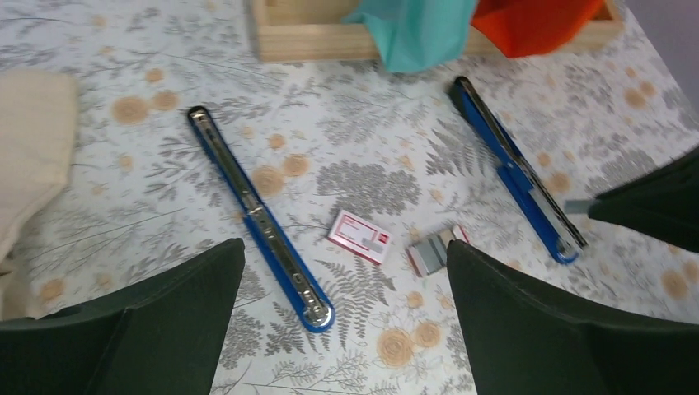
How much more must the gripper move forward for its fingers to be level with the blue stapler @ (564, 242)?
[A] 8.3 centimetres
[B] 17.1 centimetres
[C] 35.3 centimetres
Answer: [B]
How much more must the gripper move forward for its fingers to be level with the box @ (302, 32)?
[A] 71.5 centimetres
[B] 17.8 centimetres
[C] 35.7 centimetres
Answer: [C]
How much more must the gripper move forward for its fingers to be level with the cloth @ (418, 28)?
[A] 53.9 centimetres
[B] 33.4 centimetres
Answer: [B]
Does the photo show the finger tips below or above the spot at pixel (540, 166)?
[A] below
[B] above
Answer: [A]
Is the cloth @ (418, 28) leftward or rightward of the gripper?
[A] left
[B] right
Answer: [B]
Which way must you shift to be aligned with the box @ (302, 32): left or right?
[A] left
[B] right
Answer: [A]
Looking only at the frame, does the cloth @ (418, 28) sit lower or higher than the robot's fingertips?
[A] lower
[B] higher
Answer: [B]
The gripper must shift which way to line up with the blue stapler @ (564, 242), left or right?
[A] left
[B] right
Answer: [B]
